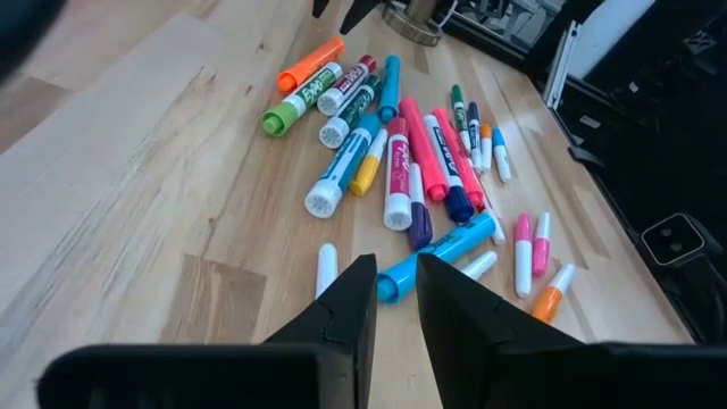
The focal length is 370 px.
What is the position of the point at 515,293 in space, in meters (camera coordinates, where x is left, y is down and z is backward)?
(-0.104, 0.060, -0.255)

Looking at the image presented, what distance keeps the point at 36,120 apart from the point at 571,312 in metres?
0.352

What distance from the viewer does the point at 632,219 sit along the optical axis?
431 mm

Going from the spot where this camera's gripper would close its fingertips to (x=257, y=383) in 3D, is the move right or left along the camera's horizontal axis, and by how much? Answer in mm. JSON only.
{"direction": "left", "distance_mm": 21}

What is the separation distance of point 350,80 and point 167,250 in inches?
8.53

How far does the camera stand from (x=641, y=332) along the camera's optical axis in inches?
11.37

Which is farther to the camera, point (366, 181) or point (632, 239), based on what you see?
point (632, 239)

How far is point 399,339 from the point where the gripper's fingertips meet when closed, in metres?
0.097

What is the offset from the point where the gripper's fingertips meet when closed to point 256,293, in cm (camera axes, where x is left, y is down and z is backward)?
(6.2, 2.2, -6.6)

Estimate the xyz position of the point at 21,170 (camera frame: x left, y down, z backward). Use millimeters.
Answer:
(157, -17, -166)

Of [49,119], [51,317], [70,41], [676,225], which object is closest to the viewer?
[51,317]

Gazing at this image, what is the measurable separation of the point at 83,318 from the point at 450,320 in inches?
5.57

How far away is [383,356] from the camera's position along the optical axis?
18.2 cm

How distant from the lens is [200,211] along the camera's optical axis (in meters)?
0.193

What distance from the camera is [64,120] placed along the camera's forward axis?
0.193m

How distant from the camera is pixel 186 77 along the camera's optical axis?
26.0 centimetres

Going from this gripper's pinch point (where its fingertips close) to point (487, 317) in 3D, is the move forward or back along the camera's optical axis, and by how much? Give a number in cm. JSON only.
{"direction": "back", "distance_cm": 4.2}

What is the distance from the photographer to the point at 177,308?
0.512 ft

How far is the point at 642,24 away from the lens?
699 millimetres

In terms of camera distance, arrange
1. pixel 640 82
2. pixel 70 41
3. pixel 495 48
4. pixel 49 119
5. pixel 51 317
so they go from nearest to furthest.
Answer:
1. pixel 51 317
2. pixel 49 119
3. pixel 70 41
4. pixel 495 48
5. pixel 640 82

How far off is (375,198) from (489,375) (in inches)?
7.97

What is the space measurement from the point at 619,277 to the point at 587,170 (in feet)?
0.644

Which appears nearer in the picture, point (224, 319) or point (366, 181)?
point (224, 319)

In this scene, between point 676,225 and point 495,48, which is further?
point 495,48

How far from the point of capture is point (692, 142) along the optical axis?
665 millimetres

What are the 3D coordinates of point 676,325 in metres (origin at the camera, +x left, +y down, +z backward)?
(-0.271, 0.103, -0.318)

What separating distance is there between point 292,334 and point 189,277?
126mm
